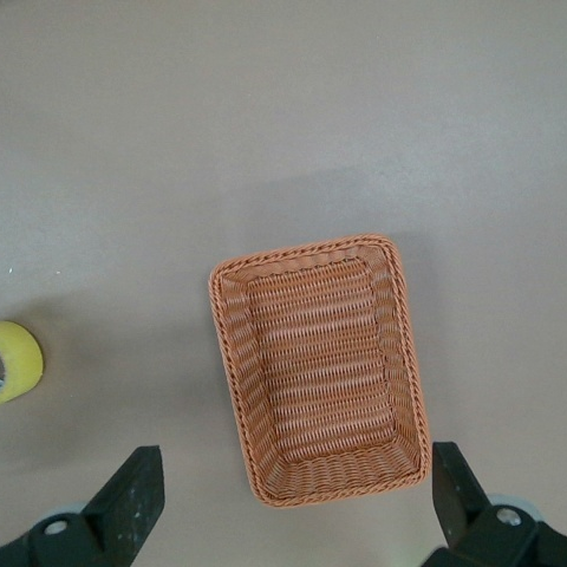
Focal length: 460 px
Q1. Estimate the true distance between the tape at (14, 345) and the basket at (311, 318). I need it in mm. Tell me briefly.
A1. 403 millimeters or so.

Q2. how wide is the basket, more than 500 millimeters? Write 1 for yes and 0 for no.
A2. 0

